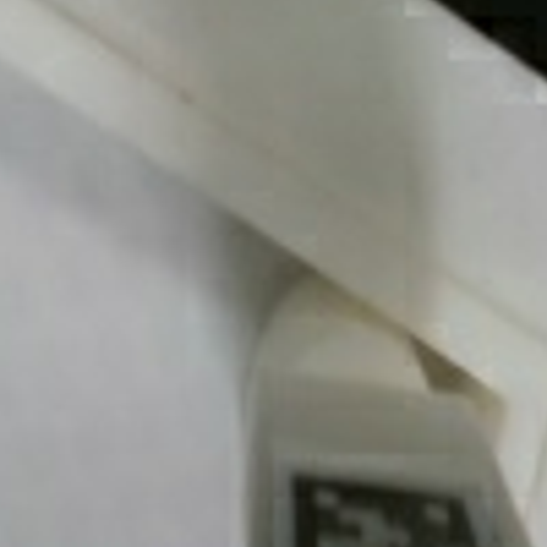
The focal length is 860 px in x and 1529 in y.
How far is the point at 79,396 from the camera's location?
0.515 ft

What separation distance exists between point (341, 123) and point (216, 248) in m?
0.037

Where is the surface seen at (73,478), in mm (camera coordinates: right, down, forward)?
(-36, 21, 159)

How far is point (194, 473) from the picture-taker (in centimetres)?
15.9

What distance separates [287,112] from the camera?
12.4 centimetres

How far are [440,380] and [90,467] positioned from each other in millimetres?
65

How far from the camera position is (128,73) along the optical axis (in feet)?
0.404

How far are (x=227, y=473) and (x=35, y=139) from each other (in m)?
0.047

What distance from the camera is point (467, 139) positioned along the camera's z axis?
125 millimetres

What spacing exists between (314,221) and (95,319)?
48 mm

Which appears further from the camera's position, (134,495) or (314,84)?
(134,495)

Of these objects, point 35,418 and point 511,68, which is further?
point 35,418

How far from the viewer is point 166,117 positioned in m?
0.124

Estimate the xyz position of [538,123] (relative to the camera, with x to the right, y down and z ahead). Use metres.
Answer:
(0.039, -0.012, 0.124)

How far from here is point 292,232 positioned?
0.126 meters

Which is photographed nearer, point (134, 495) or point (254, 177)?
point (254, 177)

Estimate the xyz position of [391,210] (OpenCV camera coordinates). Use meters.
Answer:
(0.017, -0.005, 0.126)

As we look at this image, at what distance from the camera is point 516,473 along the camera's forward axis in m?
0.131

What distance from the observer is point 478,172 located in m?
0.125
